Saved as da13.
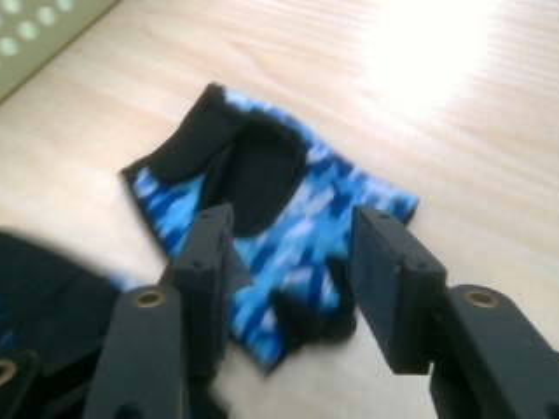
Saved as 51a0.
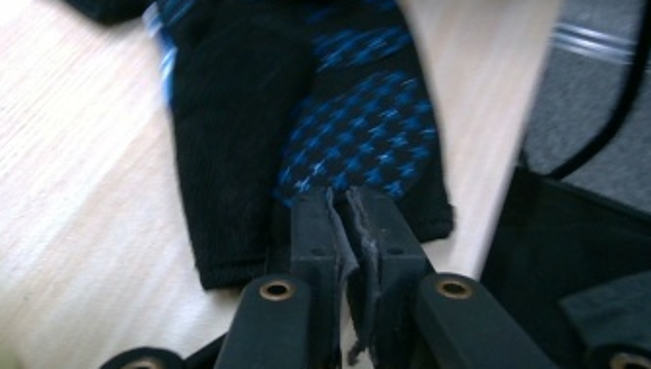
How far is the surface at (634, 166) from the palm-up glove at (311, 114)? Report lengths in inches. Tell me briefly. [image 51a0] Roughly 42.1 in.
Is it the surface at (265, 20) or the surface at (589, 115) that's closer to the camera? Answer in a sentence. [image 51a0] That's the surface at (265, 20).
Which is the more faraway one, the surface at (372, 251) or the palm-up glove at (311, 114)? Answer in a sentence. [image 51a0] The palm-up glove at (311, 114) is further away.
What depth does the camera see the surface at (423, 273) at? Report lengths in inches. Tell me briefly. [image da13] About 2.8 in.
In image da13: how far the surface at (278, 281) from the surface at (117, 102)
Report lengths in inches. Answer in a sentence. It comes to 5.5 in.
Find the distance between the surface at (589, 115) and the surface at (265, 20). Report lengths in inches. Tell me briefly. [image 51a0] About 43.0 in.
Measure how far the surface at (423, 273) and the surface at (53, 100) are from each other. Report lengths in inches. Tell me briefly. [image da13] Approximately 8.6 in.
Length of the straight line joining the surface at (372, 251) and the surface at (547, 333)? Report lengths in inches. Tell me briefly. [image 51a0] Estimated: 6.9 in.
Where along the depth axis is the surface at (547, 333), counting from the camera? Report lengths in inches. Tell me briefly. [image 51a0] Somewhere near 8.1 in.
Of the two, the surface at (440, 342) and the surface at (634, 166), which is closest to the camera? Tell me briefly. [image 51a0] The surface at (440, 342), it seems.
